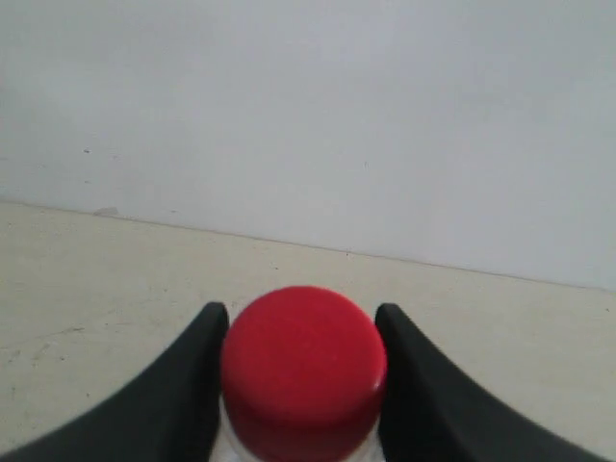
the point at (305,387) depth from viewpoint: 3in
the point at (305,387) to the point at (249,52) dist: 11in
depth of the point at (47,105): 14in
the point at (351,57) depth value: 13in
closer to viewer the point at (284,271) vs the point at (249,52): the point at (249,52)
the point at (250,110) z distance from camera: 14in
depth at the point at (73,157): 16in
